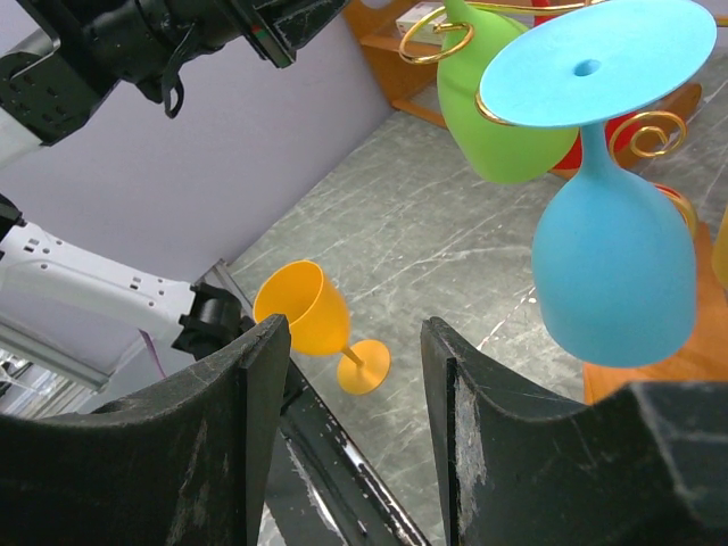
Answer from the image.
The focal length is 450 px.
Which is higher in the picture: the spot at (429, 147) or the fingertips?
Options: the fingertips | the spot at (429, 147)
the spot at (429, 147)
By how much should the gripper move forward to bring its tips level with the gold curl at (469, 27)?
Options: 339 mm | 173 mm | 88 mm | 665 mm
173 mm
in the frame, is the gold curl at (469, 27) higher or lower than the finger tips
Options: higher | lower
higher
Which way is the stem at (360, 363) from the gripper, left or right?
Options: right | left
left
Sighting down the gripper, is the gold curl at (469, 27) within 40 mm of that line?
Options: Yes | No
No
